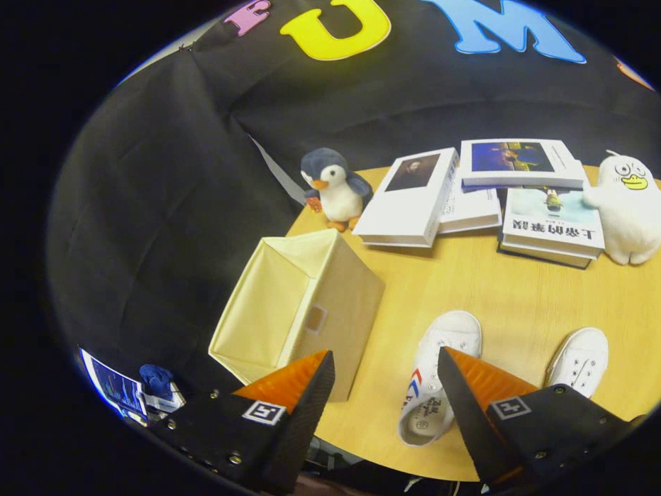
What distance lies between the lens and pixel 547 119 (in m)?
0.30

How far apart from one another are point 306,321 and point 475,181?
38.1cm

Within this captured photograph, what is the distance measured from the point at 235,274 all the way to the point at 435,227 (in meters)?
0.94

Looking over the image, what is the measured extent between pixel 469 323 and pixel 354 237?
371 millimetres

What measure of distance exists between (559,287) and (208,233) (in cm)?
114.6

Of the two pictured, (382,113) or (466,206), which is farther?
(382,113)

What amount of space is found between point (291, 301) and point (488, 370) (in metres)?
0.45

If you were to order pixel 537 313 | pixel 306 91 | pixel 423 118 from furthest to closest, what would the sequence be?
pixel 306 91, pixel 423 118, pixel 537 313

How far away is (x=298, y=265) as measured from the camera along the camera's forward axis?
0.49 meters

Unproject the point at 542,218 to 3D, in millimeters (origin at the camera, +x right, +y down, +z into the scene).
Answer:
(309, -59, 239)

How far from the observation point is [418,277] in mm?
391

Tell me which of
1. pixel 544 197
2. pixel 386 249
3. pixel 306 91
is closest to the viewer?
pixel 544 197

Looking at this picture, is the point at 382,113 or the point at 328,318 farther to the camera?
the point at 382,113

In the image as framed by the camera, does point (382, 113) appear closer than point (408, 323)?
No

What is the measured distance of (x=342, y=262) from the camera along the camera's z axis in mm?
323

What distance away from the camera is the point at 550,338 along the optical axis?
7.37 inches

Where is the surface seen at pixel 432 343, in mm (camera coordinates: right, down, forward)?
(119, 133, 240)

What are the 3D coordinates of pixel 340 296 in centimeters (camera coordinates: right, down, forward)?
(1.2, 7.7, 31.7)

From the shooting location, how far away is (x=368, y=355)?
1.138ft

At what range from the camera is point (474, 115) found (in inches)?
17.45

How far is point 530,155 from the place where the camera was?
29.0 cm

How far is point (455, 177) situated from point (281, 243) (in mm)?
385

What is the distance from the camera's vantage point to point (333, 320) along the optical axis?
0.30 meters
